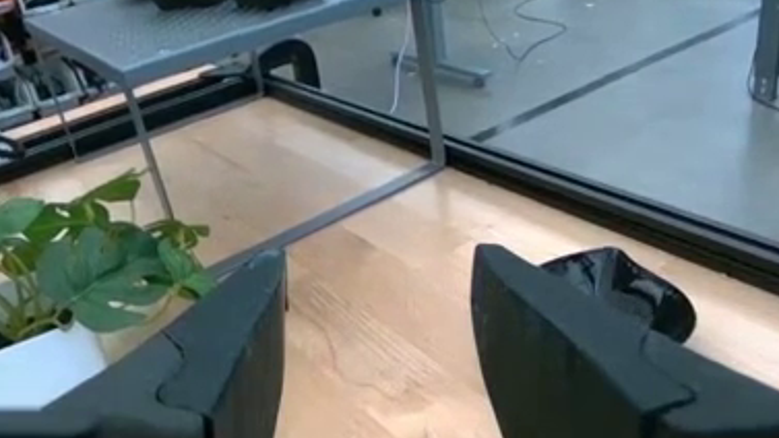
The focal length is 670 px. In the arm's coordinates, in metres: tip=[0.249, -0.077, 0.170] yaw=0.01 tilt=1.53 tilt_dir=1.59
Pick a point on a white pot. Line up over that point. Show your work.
White pot: at (23, 374)
Where the gripper would land: below the picture
Error right in the picture: about -0.180 m
Error up in the picture: about 0.165 m
Picture right, in the arm's axes = (cos(yaw), sin(yaw)) = (cos(0.01), sin(0.01)) = (1.000, 0.010)
Picture up, in the arm's axes = (-sin(yaw), cos(yaw)) = (-0.010, 1.000)
Move = error right * picture right + error up * picture up = -0.180 * (1.000, 0.010) + 0.165 * (-0.010, 1.000) = (-0.182, 0.163) m
New position = tip + move = (0.249, -0.077) + (-0.182, 0.163) = (0.067, 0.086) m
Length of the move = sqrt((-0.182)^2 + 0.163^2) = 0.244 m
Lined up before the move (within 0.02 m)? 0.244 >= 0.02, so no
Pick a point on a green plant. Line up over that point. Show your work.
Green plant: at (91, 267)
Where the gripper would land: below the picture
Error right in the picture: about -0.127 m
Error up in the picture: about 0.164 m
Picture right, in the arm's axes = (cos(yaw), sin(yaw)) = (cos(0.01), sin(0.01)) = (1.000, 0.010)
Picture up, in the arm's axes = (-sin(yaw), cos(yaw)) = (-0.010, 1.000)
Move = error right * picture right + error up * picture up = -0.127 * (1.000, 0.010) + 0.164 * (-0.010, 1.000) = (-0.129, 0.163) m
New position = tip + move = (0.249, -0.077) + (-0.129, 0.163) = (0.120, 0.086) m
Length of the move = sqrt((-0.129)^2 + 0.163^2) = 0.208 m
Lined up before the move (within 0.02 m)? 0.208 >= 0.02, so no
